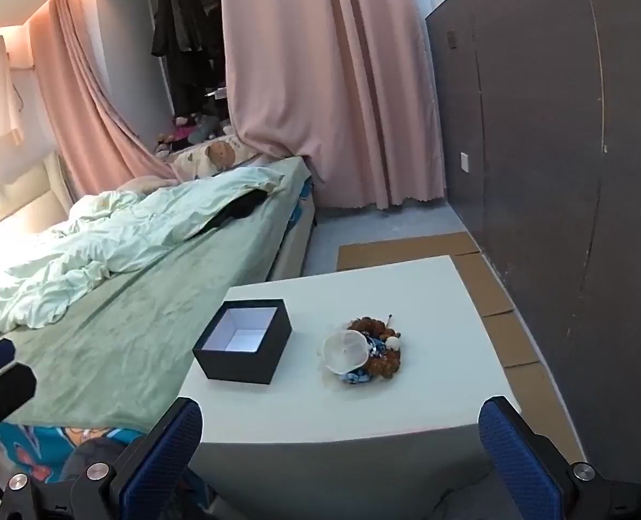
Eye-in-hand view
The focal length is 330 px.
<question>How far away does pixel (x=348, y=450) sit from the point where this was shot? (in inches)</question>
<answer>About 12.6 in.</answer>
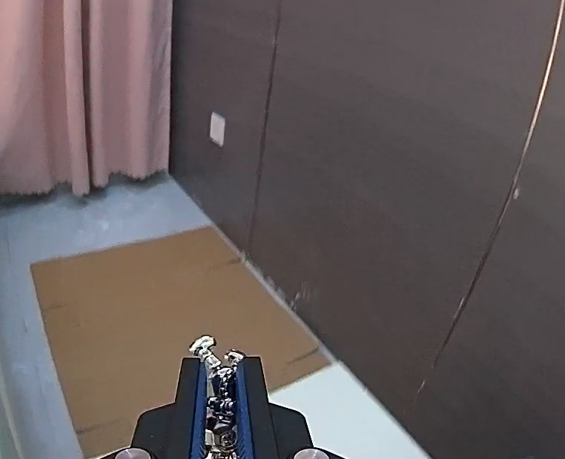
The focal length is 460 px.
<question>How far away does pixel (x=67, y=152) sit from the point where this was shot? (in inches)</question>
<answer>About 61.7 in.</answer>
